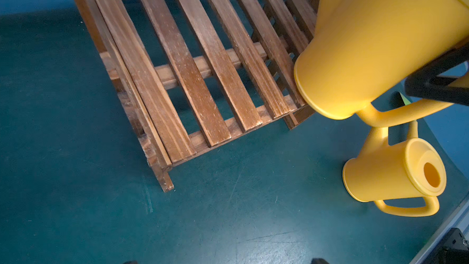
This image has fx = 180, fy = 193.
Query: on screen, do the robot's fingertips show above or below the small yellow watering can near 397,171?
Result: below
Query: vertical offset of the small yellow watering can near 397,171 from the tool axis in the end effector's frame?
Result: down: 68 mm
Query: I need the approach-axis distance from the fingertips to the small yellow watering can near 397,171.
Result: approximately 199 mm
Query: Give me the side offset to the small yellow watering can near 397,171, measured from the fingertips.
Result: right: 296 mm
